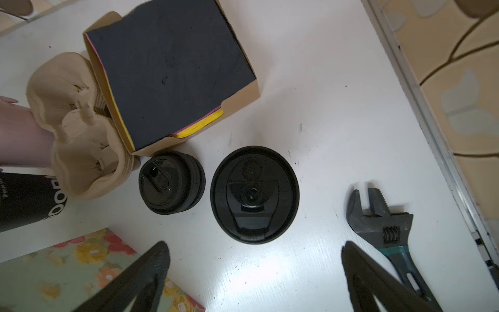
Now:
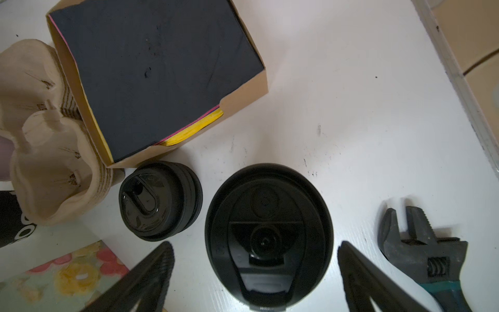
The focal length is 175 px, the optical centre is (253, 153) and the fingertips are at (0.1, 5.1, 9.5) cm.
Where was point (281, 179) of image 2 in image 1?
[262, 154]
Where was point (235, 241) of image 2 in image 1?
[232, 196]
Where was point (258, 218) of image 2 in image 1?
[247, 180]
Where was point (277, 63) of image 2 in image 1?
[267, 73]
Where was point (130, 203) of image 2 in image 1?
[147, 183]
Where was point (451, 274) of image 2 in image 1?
[401, 240]
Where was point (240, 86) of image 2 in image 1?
[237, 92]
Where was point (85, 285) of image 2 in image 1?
[97, 257]
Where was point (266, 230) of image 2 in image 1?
[252, 187]
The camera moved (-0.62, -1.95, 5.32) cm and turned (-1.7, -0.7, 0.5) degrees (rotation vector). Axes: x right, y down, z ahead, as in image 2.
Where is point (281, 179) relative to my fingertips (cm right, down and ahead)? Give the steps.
Match in image 1: (262, 154)
Lens distortion: small
Corrected for the turn = (262, 154) rotated by (1.7, 0.7, -0.5) degrees = (264, 149)
Parallax in y = 149 − 179 = -30 px
Pixels from centre = 149 − 153 = -4 px
Depth = (focal length × move down − pixels from centre × move ahead) / parallax = (175 × (-1.95) − (-4) × 5.32) / (-30) = (-341.25 − (-21.28)) / (-30) = -319.97 / (-30) = 10.7 cm
Right of the camera = (x − centre x) × depth / focal length = (281 − 253) × 10.7 / 175 = 1.7 cm
Down from the camera = (y − centre y) × depth / focal length = (179 − 153) × 10.7 / 175 = 1.6 cm
From the fingertips = (right, down, depth) − fingertips = (1.7, 1.6, 10.7) − (0.1, 5.1, 9.5) = (1.6, -3.5, 1.2) cm
Is that point where the fingertips would close? no
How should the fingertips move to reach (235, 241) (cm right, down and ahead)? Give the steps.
Match in image 1: (232, 196)
Lens distortion: small
Corrected for the turn = (232, 196) rotated by (1.7, 0.7, -0.5) degrees = (235, 191)
Parallax in y = 191 − 241 = -50 px
Pixels from centre = 191 − 153 = 38 px
Depth = (focal length × move down − pixels from centre × move ahead) / parallax = (175 × (-1.95) − 38 × 5.32) / (-50) = (-341.25 − 202.16) / (-50) = -543.41 / (-50) = 10.9 cm
Right of the camera ≈ -1.1 cm
Down from the camera ≈ 5.2 cm
From the fingertips = (right, down, depth) − fingertips = (-1.1, 5.2, 10.9) − (0.1, 5.1, 9.5) = (-1.2, 0.1, 1.4) cm
Is that point where the fingertips would close? maybe
